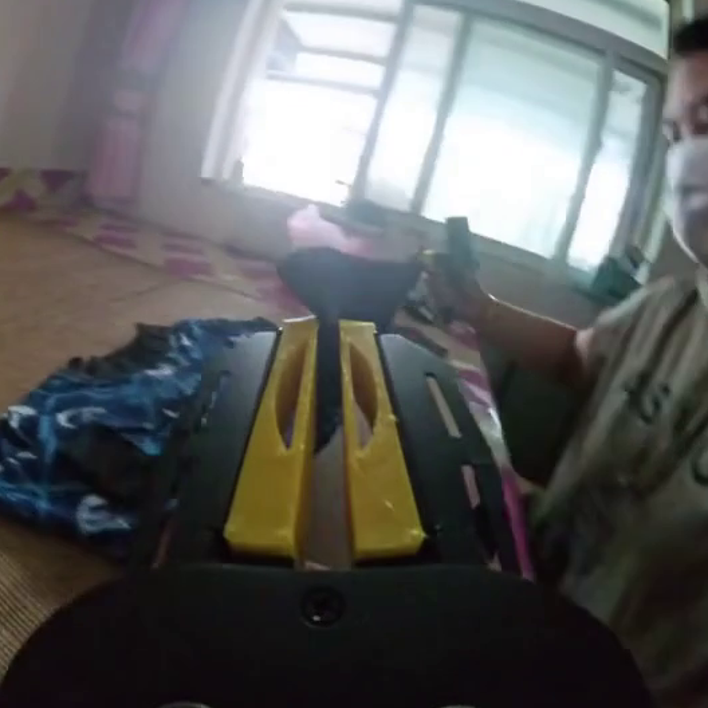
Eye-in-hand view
The distance from the camera to point <103, 216> comes out to 5.7 feet.
In camera coordinates, point <593, 266> has a depth of 5.8 feet.
In this image, the depth of point <546, 128> is roughly 5.2 feet.
Out of point <124, 526> and point <541, 415>, the one further from the camera is point <541, 415>.
The straight-line distance between point <103, 216> and point <374, 228> is 5.0 feet.
From the viewpoint of this photo, point <374, 228> is 5.8 feet away.
Looking through the camera, point <406, 39> is about 5.1 feet away.
